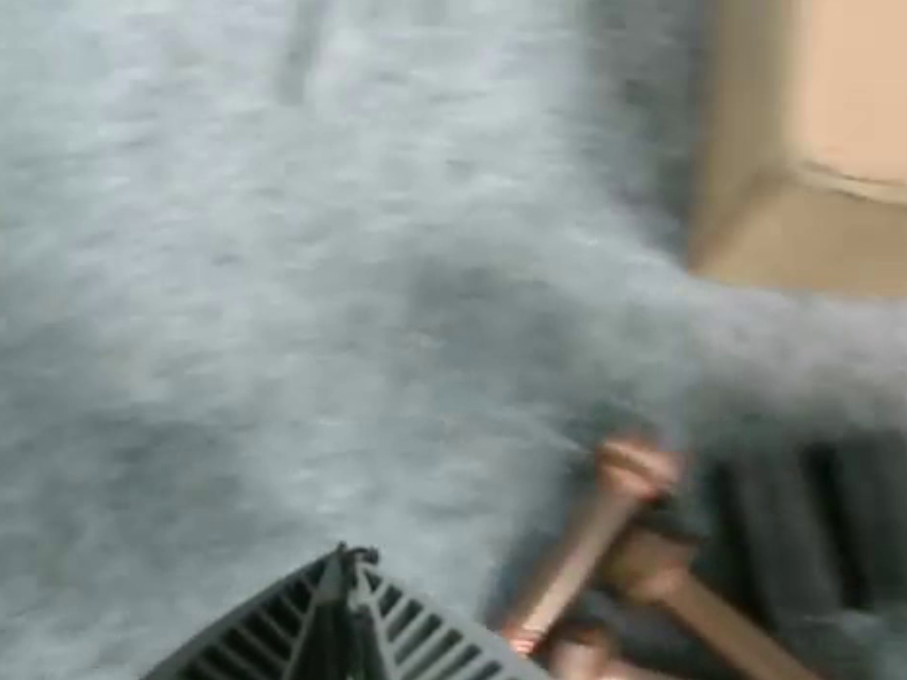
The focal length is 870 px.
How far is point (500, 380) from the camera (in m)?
0.19
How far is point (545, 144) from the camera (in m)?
0.21
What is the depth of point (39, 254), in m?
0.21
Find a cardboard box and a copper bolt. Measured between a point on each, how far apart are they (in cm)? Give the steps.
Cardboard box: pixel (849, 161), depth ≈ 15.0 cm
Copper bolt: pixel (638, 471), depth ≈ 17.5 cm
Offset across the image ≈ 6.1 cm
Depth offset = 17.5 − 15.0 = 2.5 cm
Total distance = √(offset across the image² + depth offset²) = √(6.1² + 2.5²) = 6.6 cm
